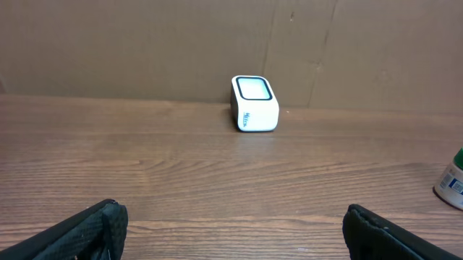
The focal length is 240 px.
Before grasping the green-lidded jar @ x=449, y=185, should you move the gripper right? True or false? True
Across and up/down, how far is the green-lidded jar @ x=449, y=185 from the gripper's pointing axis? Right 13.4 in, down 6.5 in
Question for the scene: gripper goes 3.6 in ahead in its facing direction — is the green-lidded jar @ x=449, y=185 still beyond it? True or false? True
